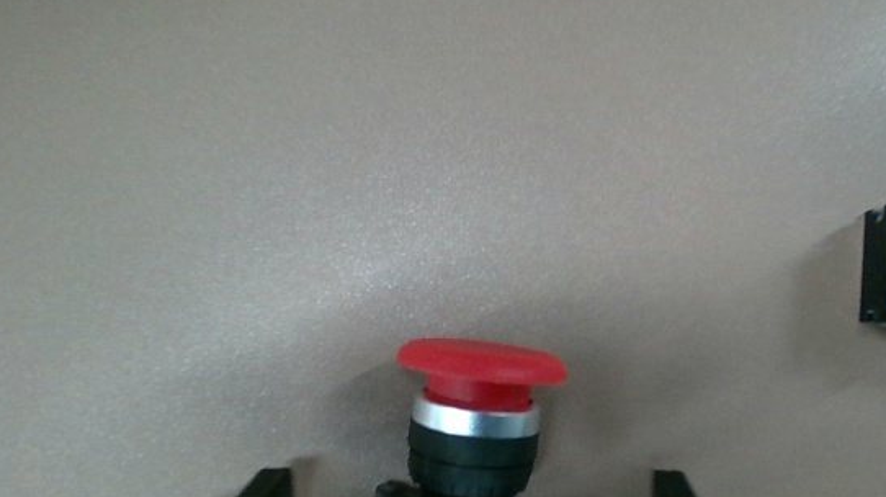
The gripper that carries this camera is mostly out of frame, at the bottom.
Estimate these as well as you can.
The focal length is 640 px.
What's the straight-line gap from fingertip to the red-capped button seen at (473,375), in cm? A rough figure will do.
About 5cm from the red-capped button seen at (473,375).

